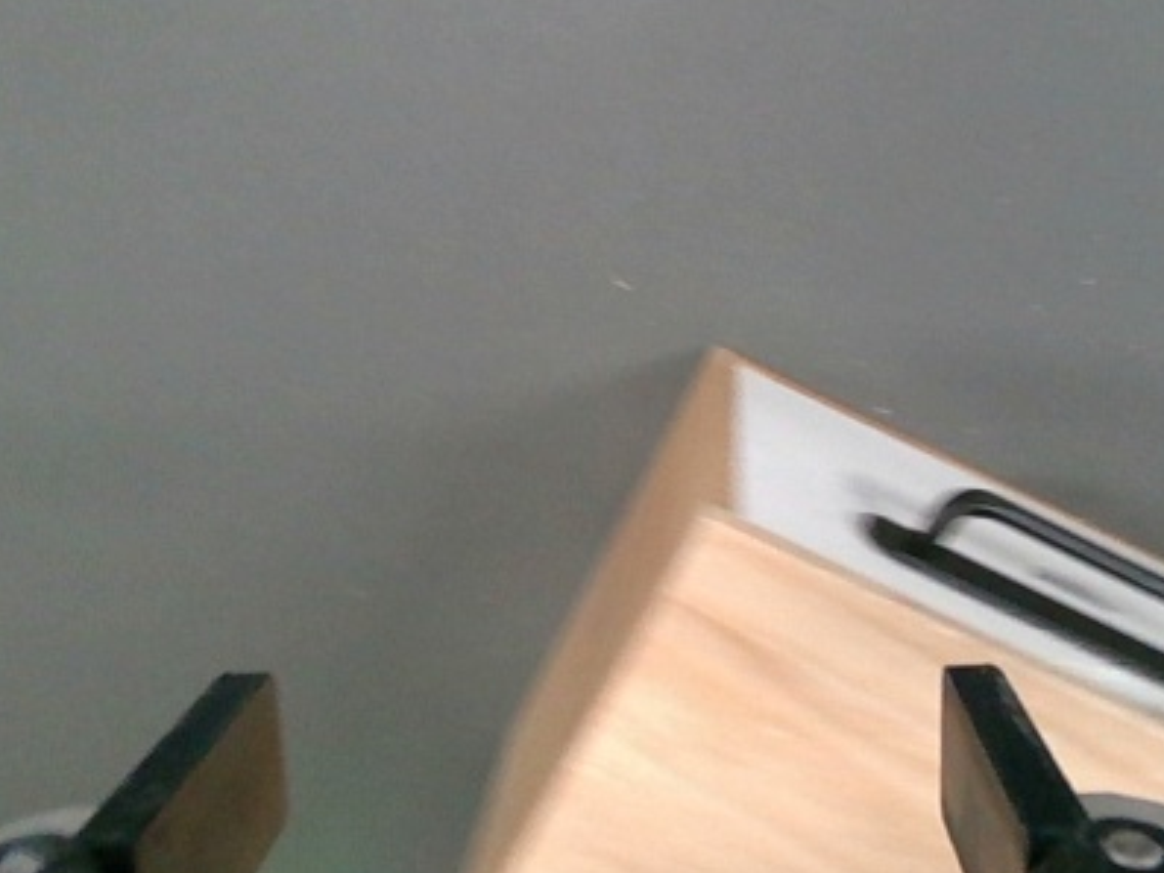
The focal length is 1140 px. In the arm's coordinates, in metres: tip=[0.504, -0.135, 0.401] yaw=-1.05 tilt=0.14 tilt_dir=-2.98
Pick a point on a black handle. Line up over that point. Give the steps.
Black handle: at (922, 549)
Going straight down, the gripper lands at: (704, 262)
Offset right in the image ≈ 0.085 m
Offset up in the image ≈ -0.081 m
Image right, in the arm's axes = (cos(yaw), sin(yaw)) = (cos(-1.05), sin(-1.05)) = (0.498, -0.867)
Image up, in the arm's axes = (-sin(yaw), cos(yaw)) = (0.867, 0.498)
Move = offset right × image right + offset up × image up = 0.085 × (0.498, -0.867) + (-0.081) × (0.867, 0.498) = (-0.028, -0.114) m
New position = tip + move = (0.504, -0.135) + (-0.028, -0.114) = (0.476, -0.249) m
Length of the move = √((-0.028)² + (-0.114)²) = 0.117 m
Lined up to begin with (within 0.02 m)? 0.117 ≥ 0.02, so no
